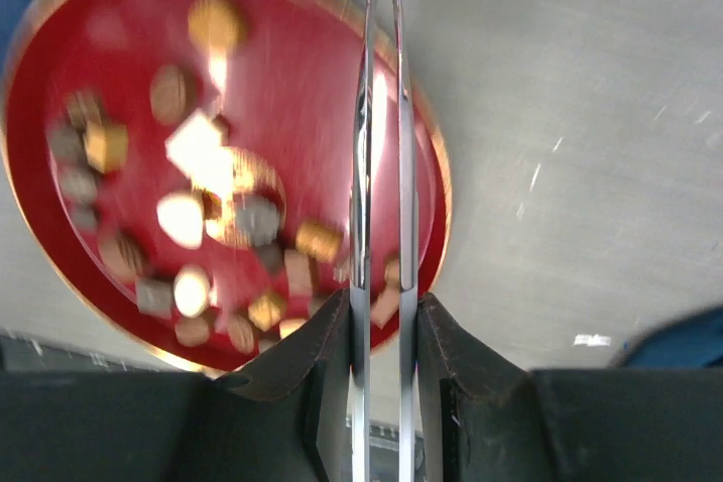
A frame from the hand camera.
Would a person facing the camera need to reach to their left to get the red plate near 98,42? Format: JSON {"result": "no"}
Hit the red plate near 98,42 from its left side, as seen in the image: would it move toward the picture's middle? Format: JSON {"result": "yes"}
